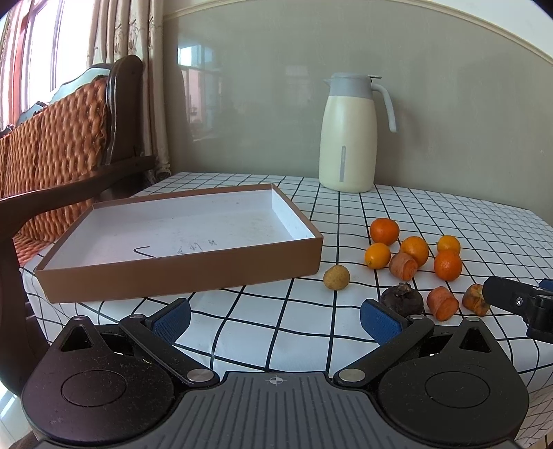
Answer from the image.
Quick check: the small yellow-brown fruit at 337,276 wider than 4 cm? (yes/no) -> no
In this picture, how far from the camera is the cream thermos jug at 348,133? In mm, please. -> 493
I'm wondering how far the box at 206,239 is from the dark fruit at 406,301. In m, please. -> 0.264
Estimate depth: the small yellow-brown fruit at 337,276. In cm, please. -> 24.8
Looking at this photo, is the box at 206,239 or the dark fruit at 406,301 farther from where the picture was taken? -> box
